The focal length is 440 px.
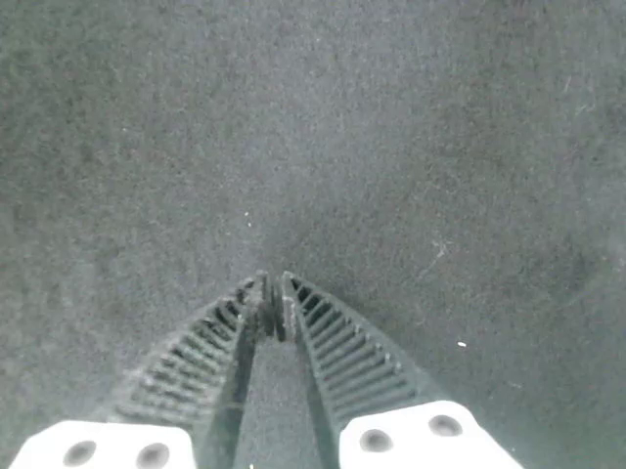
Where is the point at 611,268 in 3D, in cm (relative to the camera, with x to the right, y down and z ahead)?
(9.6, 1.3, 14.1)

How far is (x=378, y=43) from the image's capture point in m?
0.130

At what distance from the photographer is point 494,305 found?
13.8 centimetres

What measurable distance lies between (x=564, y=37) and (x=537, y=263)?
0.227ft

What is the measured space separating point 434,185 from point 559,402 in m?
0.081

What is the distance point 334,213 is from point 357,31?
53 mm

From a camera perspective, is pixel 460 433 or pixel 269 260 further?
pixel 269 260

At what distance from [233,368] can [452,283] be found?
2.94 inches

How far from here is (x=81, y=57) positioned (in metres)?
0.123

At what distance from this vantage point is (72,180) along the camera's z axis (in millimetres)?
125

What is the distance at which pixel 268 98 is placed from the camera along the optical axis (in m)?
0.128

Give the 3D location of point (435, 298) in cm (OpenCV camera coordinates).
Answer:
(3.9, 2.2, 13.6)

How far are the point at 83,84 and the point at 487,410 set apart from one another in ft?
0.505

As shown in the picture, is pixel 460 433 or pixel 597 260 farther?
pixel 597 260

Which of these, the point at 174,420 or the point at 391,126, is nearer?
the point at 174,420

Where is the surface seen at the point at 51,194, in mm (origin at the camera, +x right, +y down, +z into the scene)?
(-71, -9, 125)

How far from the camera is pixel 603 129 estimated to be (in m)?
0.138

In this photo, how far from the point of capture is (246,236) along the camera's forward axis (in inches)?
5.12

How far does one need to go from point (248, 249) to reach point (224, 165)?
25 millimetres

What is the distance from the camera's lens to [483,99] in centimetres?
13.4

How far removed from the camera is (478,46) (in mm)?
133
